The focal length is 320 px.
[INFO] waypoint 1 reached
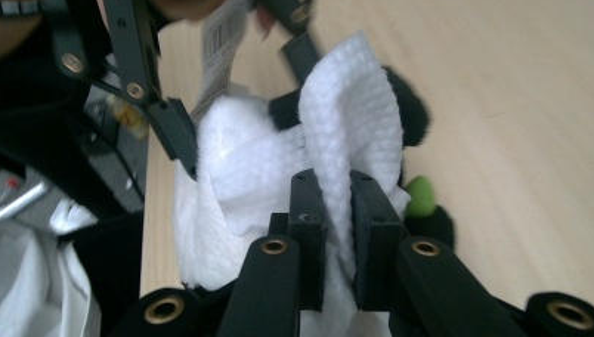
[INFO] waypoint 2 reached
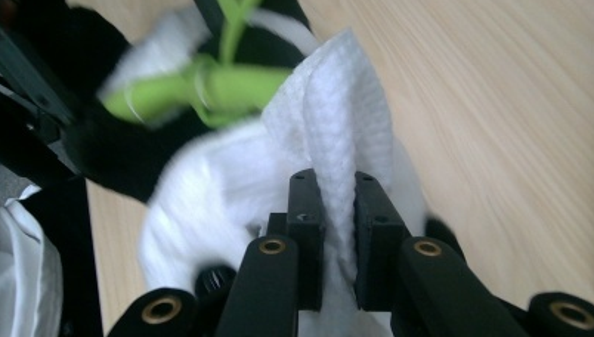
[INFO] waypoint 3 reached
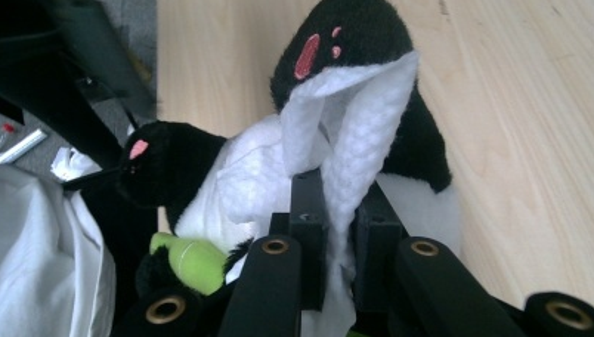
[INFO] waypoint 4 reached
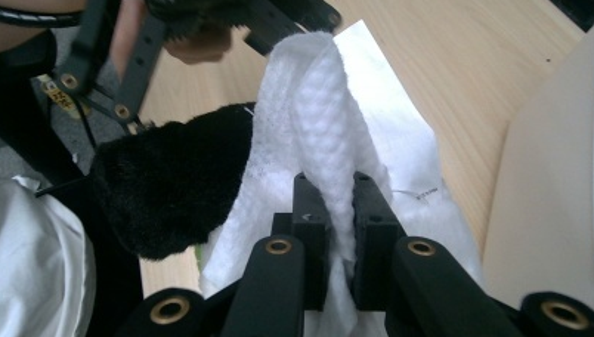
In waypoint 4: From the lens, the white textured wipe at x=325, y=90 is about 86mm away.
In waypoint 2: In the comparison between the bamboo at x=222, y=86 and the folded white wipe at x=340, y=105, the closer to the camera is the folded white wipe.
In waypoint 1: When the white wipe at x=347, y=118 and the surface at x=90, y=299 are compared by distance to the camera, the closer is the white wipe at x=347, y=118.
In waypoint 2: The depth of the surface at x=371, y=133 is 114mm.
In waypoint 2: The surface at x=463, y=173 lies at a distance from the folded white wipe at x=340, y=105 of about 159mm.
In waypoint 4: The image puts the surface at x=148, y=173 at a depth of 143mm.
